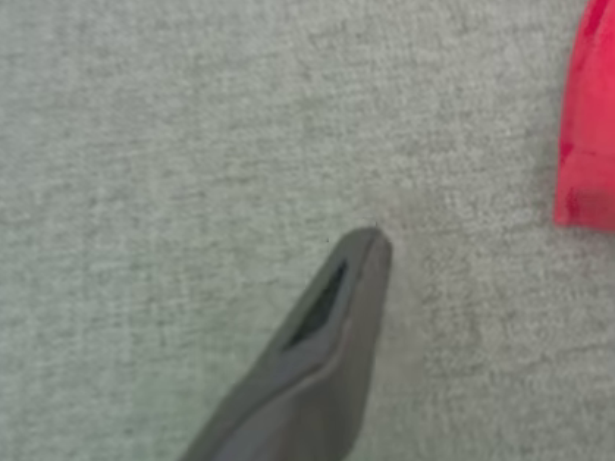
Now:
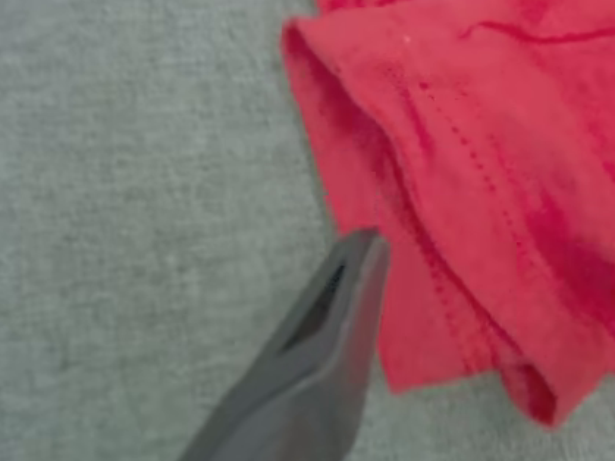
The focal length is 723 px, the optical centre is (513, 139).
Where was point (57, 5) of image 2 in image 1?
out of view
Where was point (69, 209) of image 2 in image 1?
out of view
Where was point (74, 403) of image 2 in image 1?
[476, 58]
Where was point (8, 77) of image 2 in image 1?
out of view
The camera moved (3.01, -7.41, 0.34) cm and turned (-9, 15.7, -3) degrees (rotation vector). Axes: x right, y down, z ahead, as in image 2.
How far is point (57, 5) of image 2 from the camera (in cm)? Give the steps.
Match in image 1: out of view, so can't triangulate
Depth ≈ 12.9 cm
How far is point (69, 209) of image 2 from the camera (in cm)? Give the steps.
Match in image 1: out of view, so can't triangulate
Depth ≈ 11.8 cm
